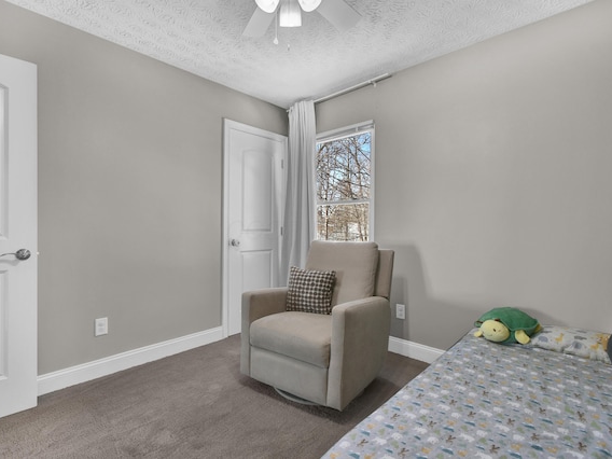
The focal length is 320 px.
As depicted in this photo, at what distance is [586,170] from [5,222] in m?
3.39

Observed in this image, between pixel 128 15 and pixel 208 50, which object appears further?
pixel 208 50

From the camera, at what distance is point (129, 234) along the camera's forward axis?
2428mm

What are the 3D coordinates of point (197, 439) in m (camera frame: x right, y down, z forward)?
(-0.55, 1.06, 1.61)

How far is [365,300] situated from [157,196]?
1.81m

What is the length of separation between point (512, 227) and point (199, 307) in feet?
8.33

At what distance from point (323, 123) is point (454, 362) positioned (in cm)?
254

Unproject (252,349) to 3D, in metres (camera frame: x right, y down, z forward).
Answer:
(-0.35, 0.79, 2.11)

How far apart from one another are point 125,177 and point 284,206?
161cm

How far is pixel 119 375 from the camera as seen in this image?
7.45 ft

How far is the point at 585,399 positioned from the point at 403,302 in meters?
1.52

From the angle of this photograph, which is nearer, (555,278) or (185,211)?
(555,278)

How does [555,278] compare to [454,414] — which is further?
[555,278]

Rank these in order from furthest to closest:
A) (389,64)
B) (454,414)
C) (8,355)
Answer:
1. (389,64)
2. (8,355)
3. (454,414)

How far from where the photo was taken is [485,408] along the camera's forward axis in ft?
3.78

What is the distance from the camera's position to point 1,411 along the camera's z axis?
174 cm

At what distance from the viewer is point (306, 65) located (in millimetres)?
2695

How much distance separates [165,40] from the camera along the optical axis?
2.29m

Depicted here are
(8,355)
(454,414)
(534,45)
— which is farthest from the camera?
(534,45)

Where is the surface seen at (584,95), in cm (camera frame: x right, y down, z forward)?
(166, -80, 198)

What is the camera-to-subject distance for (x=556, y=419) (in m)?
1.10

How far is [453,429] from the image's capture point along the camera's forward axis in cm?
103

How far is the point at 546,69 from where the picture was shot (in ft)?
6.94
